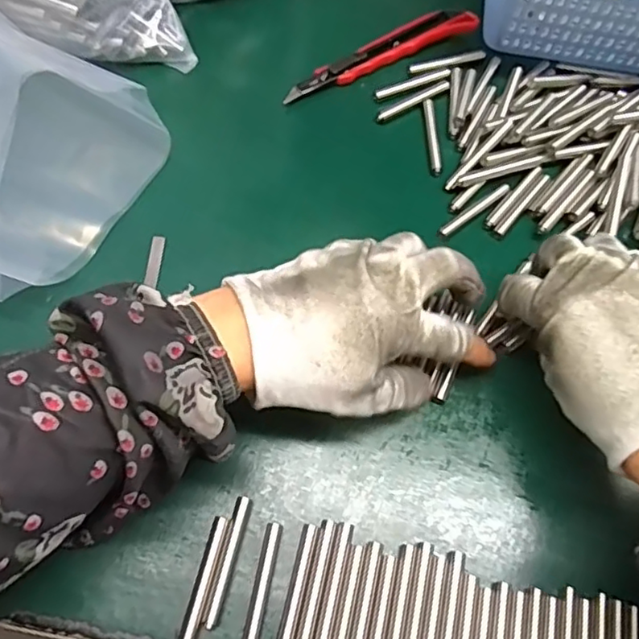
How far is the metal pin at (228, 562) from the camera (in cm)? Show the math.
Edges: (245, 497), (207, 630)
True size across the view: about 6.6 cm
Size in pixels = sqrt((245 - 207)^2 + (630 - 497)^2) = 138 px
Focal length: about 600 px
Distance = focal length * true size / size in pixels = 600 * 6.6 / 138 = 28.7 cm
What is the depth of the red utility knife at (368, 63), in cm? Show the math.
Edges: (282, 100), (478, 17)
True size across the view: about 14.8 cm
Size in pixels = sqrt((478 - 282)^2 + (100 - 17)^2) = 213 px
Distance = focal length * true size / size in pixels = 600 * 14.8 / 213 = 41.7 cm
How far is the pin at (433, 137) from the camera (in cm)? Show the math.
Edges: (428, 98), (436, 176)
True size across the view: about 5.1 cm
Size in pixels = sqrt((436 - 428)^2 + (176 - 98)^2) = 78 px
Distance = focal length * true size / size in pixels = 600 * 5.1 / 78 = 39.2 cm
